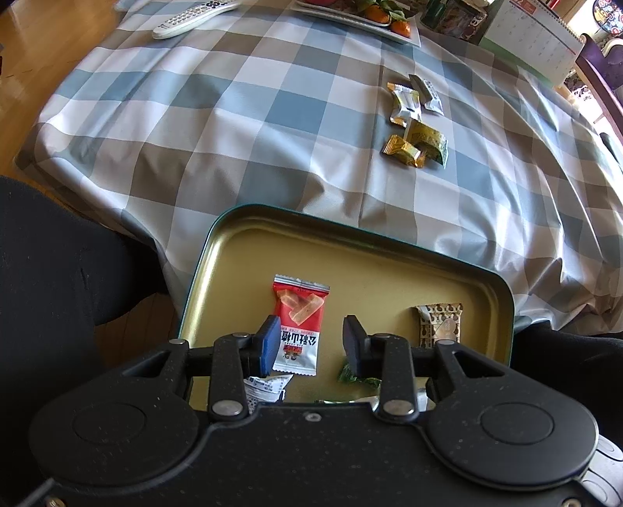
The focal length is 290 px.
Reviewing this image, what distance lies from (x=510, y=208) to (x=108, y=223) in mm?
501

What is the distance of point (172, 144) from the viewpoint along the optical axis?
0.27 m

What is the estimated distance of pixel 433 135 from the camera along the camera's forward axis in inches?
12.51

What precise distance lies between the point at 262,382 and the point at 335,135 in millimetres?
267

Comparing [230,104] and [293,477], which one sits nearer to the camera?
[293,477]

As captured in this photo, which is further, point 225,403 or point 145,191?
point 145,191

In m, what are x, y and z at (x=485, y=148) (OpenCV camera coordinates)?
(0.265, -0.163, 0.371)

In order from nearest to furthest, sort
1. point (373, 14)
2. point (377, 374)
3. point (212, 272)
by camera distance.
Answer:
point (377, 374)
point (212, 272)
point (373, 14)

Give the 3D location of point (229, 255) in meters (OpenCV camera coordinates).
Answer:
(-0.074, 0.002, 0.244)

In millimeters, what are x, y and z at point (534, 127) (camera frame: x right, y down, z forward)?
(439, -252, 414)

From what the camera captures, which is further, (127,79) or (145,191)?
(127,79)

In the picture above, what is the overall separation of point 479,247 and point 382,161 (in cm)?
15.6

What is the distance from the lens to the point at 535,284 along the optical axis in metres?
0.30

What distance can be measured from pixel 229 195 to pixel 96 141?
0.643ft

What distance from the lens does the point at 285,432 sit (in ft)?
0.17

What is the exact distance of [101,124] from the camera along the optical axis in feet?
0.87

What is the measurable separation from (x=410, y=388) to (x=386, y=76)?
435mm

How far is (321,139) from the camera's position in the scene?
12.21 inches

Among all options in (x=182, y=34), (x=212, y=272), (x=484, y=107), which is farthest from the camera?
(x=484, y=107)

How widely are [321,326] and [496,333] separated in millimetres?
194

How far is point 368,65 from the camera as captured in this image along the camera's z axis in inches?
14.72

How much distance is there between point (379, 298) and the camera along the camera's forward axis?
260 millimetres

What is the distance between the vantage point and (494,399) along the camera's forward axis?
0.06 m
